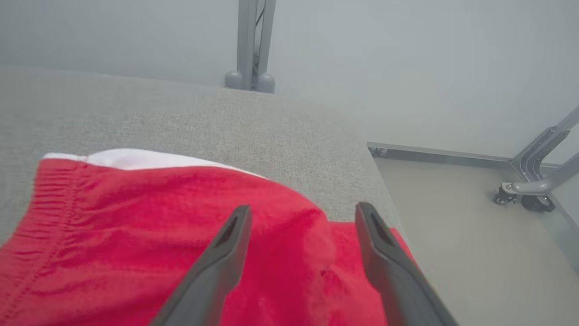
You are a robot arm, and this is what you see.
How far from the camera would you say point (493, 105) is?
I'd say 68.0 centimeters.
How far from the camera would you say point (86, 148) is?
I'd say 22.6 centimeters.
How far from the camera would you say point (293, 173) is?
I'd say 25.1 centimeters.
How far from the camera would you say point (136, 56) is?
I'd say 57.4 centimeters.
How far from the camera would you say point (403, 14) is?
I'd say 53.9 centimeters.
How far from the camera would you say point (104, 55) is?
I'd say 57.0 centimeters.
